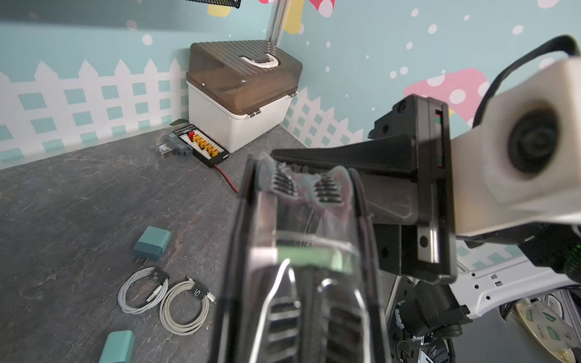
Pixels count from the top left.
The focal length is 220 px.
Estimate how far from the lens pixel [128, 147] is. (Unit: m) 0.520 m
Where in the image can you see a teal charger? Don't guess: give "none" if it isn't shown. [151, 243]
